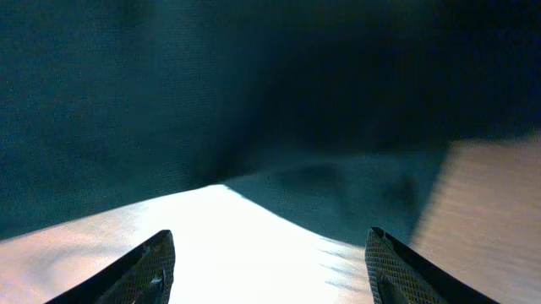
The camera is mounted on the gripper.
1. Is the black fabric near (172, 96) inside 6.2 in of the manipulator's finger tips?
Yes.
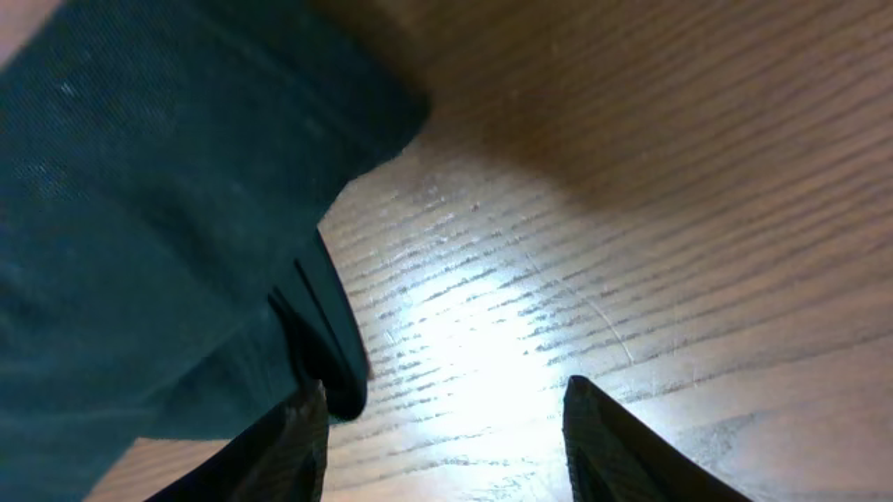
2. Is the garment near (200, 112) inside 10 in of the manipulator's finger tips?
Yes.
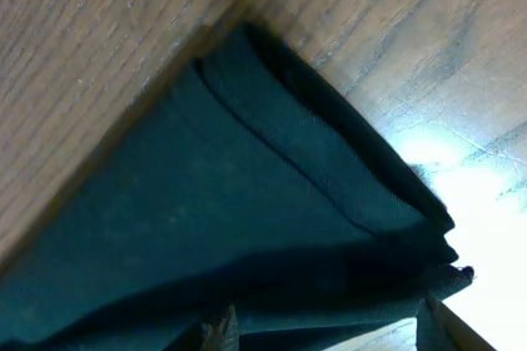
3. Is the black garment near (254, 207) inside 2 in of the manipulator's finger tips?
No.
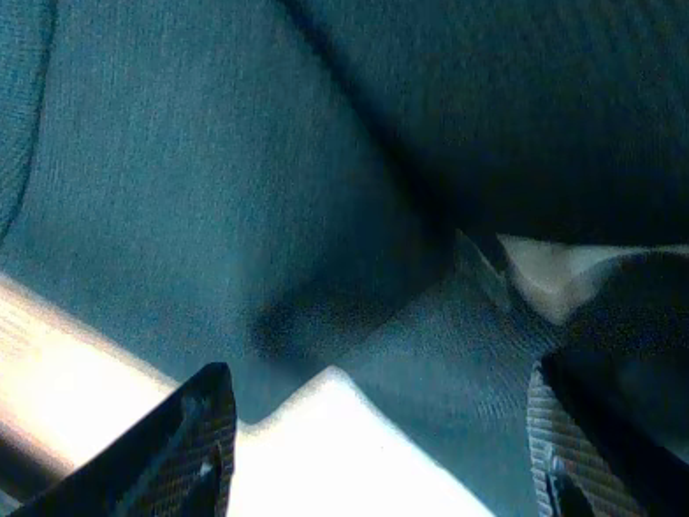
4. Is the garment near (204, 87) inside 5 in of the manipulator's finger tips?
Yes.
